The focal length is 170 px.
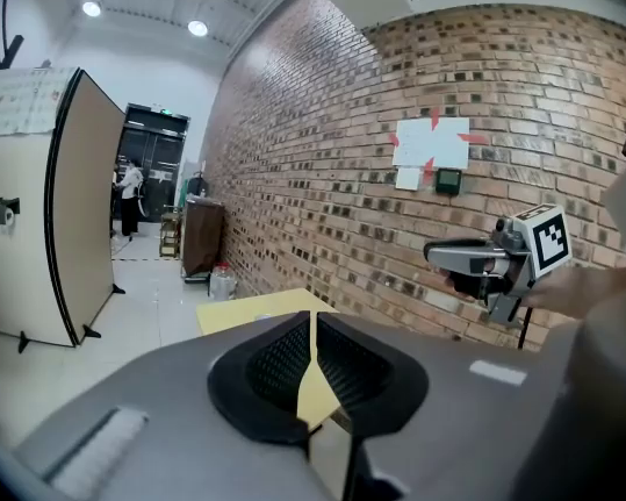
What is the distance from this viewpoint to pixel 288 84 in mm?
1150

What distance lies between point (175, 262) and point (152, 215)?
2.887 meters

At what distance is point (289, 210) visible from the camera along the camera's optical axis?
115.0 cm

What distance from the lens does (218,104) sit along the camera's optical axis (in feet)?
10.351

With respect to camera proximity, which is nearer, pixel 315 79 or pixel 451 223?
pixel 451 223

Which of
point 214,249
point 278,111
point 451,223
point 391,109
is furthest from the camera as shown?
point 214,249

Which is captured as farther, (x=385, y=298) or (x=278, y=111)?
(x=278, y=111)

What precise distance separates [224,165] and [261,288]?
1966mm

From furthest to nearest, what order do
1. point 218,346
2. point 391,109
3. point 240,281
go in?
1. point 240,281
2. point 391,109
3. point 218,346

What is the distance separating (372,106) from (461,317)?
3.305 ft

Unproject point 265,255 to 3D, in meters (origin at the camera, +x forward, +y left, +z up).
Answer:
(1.384, 0.381, -0.041)

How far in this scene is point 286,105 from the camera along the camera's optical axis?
1.173m

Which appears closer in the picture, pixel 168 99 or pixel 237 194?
pixel 237 194

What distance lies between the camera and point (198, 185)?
8.559ft

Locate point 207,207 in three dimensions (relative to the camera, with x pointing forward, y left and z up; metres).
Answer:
(1.719, 1.171, 0.454)

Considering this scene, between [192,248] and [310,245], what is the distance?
5.089 ft

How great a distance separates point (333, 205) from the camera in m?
0.891

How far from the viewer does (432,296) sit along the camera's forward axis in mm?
586

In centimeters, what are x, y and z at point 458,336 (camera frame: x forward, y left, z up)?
(51.6, -52.7, -33.0)

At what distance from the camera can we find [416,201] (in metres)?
0.608

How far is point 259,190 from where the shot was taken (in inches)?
57.16

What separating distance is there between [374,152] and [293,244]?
2.362 feet

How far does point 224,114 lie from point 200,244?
2681mm
